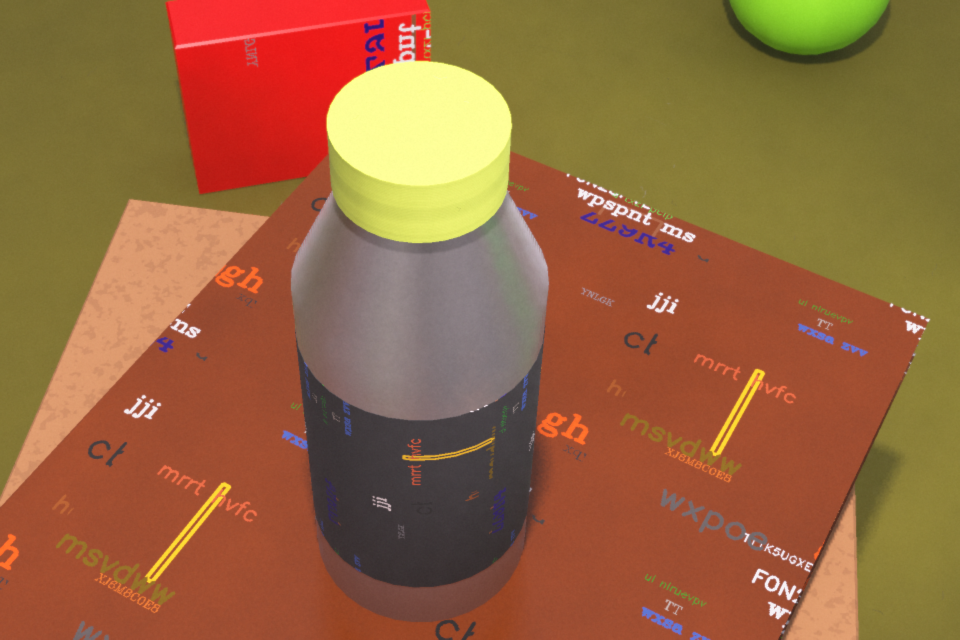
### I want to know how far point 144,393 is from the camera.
About 35.4 cm

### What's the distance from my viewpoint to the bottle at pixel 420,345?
About 24.8 cm

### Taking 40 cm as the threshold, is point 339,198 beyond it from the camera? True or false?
False

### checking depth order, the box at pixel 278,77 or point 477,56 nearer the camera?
The box at pixel 278,77

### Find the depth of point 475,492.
About 28.2 cm

